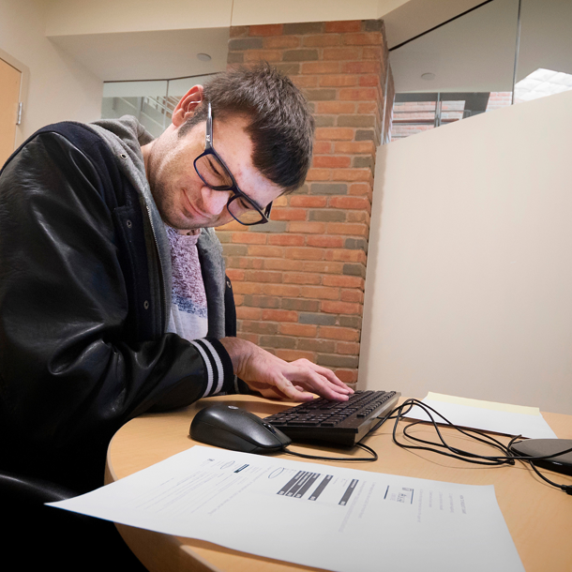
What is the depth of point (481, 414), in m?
1.057
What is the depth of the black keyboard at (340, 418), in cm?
70.8
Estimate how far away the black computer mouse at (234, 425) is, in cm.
60.1
